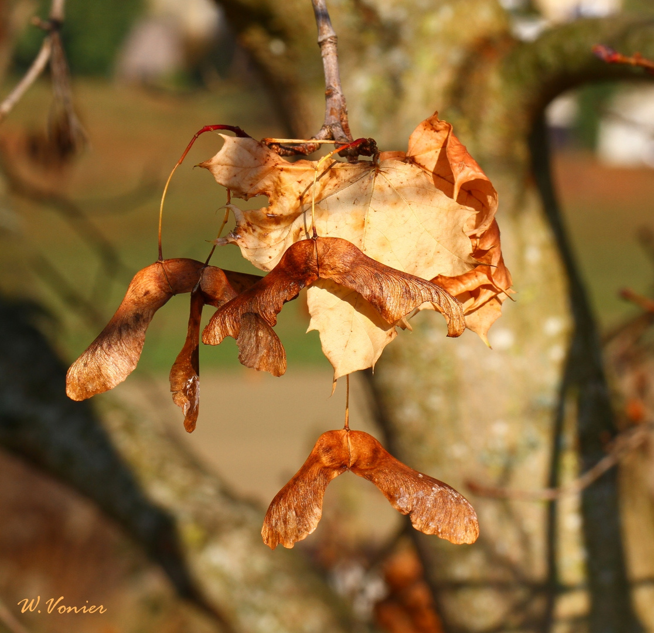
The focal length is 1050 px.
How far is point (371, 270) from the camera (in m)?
0.311
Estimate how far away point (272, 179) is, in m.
0.330
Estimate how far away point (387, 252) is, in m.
0.332
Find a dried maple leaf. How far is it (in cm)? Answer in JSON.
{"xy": [371, 217], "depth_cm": 33.0}
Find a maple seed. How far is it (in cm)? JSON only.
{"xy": [308, 271], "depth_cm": 31.3}
